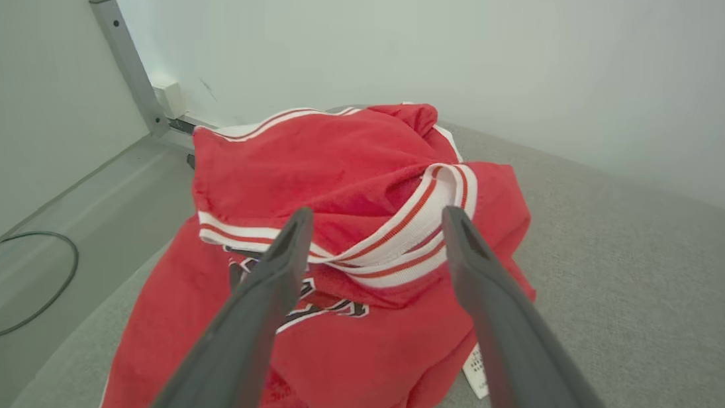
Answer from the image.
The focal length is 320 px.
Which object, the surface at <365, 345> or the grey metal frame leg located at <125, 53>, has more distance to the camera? The grey metal frame leg located at <125, 53>.
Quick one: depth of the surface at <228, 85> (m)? 0.766 meters.
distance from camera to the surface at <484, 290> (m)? 0.075 meters.
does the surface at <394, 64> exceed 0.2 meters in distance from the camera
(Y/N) Y.
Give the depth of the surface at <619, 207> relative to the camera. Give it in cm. 27.9 centimeters.
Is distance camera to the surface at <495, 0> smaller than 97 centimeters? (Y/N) Y.
